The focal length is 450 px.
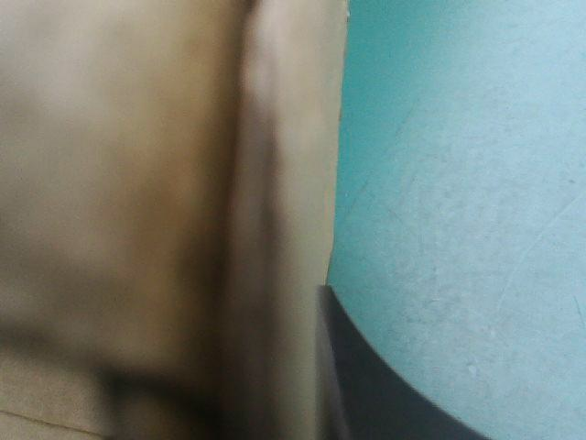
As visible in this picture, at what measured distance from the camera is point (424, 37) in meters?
0.24

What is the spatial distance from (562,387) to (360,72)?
0.551 ft

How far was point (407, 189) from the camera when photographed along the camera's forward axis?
0.21 meters

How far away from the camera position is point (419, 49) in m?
0.24

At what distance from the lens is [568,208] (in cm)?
19.1

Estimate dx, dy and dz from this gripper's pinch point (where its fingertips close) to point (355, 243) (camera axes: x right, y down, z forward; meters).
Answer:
(0.027, -0.012, 0.082)

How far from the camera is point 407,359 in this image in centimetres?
18.0

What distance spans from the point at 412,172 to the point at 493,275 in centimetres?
5.7

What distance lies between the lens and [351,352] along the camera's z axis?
0.281ft

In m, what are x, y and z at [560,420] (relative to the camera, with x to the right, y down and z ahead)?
(0.095, 0.079, 0.161)

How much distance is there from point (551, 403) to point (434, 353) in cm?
4.2

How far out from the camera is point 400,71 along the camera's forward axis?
23.8 centimetres

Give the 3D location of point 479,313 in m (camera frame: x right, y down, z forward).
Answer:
(0.075, 0.046, 0.182)

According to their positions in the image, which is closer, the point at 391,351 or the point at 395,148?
the point at 391,351

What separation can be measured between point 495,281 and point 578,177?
0.06m

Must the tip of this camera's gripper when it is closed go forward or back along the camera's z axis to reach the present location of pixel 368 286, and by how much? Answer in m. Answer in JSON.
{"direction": "forward", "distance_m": 0.073}

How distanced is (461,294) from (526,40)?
136 mm

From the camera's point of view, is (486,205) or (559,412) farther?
(486,205)

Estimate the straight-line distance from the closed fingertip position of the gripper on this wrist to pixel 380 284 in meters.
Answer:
0.08

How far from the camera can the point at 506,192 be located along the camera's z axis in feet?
0.66

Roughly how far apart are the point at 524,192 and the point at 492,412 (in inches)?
3.57

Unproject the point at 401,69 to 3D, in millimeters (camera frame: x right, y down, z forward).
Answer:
(58, -68, 239)

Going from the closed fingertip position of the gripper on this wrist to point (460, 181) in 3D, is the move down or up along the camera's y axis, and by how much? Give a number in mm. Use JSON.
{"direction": "up", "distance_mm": 40}

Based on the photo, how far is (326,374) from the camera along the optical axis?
79 millimetres

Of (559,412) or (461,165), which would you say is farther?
(461,165)
